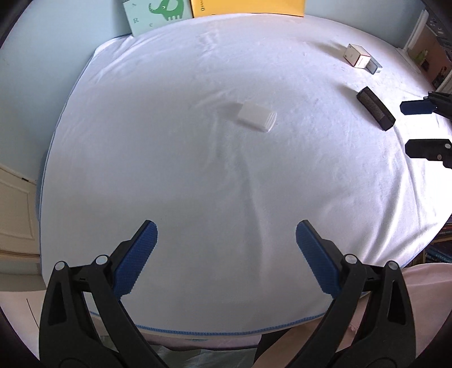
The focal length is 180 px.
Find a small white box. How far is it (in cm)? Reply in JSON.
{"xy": [256, 116], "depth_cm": 20.8}
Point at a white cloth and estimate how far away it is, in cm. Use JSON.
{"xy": [169, 158], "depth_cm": 19.7}
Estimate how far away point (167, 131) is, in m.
0.210
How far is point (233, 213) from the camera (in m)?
0.175
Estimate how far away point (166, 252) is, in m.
0.164
